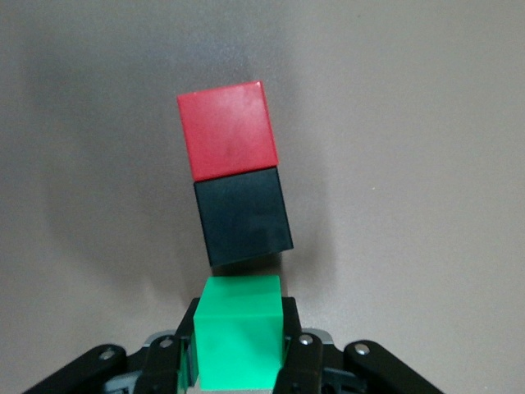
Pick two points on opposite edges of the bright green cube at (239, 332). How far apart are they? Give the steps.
Physical span: about 3.3 cm
Edges: (195, 332), (282, 332)
Span in the image = 282 - 195 = 87 px
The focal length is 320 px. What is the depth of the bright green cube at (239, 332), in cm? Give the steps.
Distance from the camera = focal length * physical span / span in the image = 320 * 3.3 / 87 = 12.1 cm
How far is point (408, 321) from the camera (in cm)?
17.0
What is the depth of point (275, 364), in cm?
12.1
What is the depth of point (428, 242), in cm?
17.1
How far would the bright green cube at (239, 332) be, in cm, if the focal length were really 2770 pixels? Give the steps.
Distance from the camera = focal length * physical span / span in the image = 2770 * 3.3 / 87 = 105.1 cm
